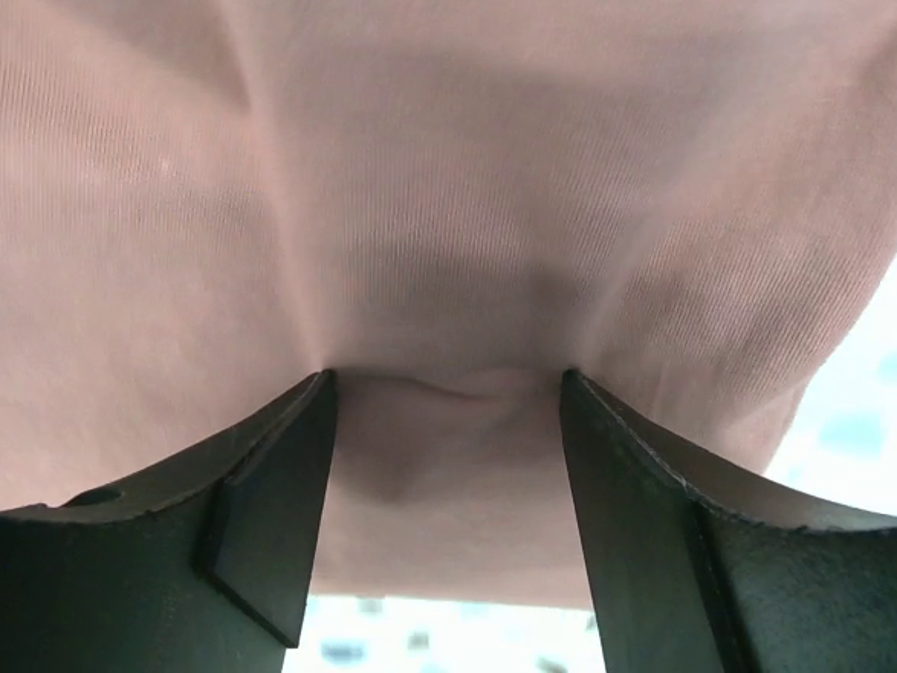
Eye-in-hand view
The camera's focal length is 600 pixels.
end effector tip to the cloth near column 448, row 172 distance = 2 inches.
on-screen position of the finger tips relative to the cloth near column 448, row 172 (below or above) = Below.
